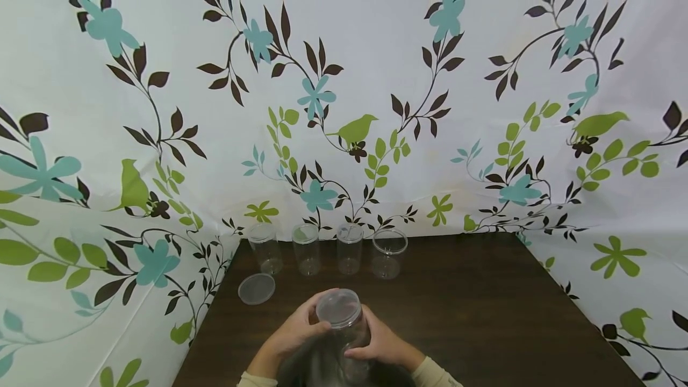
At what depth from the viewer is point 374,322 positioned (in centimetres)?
48.6

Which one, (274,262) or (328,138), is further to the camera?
(274,262)

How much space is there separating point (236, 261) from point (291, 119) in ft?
1.78

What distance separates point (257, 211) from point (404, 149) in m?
0.48

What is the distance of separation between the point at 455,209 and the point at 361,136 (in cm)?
45.7

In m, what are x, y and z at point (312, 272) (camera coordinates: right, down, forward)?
(-0.110, 0.278, 0.780)

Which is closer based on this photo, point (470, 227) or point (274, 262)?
point (274, 262)

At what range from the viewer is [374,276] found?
78.2 cm

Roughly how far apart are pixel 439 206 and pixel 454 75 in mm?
418

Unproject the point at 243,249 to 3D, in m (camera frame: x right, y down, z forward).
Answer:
(-0.349, 0.210, 0.829)

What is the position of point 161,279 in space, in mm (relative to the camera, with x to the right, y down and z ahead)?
(-371, 190, 491)

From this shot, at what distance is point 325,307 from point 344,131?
403 mm

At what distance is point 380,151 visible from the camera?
1.897ft

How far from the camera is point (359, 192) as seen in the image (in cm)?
67.4

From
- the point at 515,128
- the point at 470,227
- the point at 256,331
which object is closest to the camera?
the point at 515,128

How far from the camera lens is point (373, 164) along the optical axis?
0.61m

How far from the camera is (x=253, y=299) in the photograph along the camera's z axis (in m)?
0.69

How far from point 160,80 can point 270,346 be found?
1.762ft

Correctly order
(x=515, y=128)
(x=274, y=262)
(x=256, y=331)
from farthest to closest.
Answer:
(x=274, y=262) → (x=256, y=331) → (x=515, y=128)

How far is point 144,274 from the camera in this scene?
45.2 centimetres

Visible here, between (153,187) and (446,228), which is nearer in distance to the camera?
(153,187)

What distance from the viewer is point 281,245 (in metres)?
0.77

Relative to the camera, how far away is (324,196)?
0.68m
